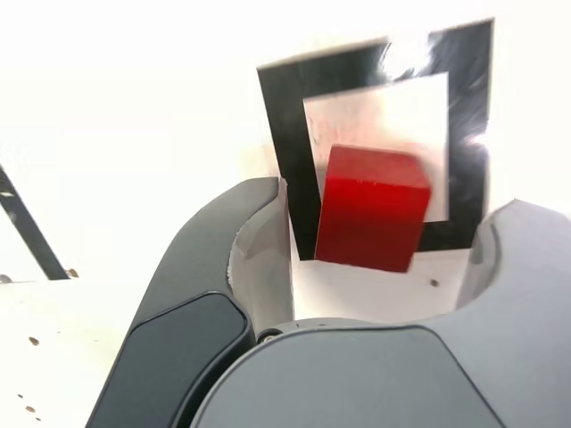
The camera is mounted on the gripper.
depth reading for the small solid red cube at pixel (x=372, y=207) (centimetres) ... 13.7
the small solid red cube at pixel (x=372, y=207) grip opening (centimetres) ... 4.0
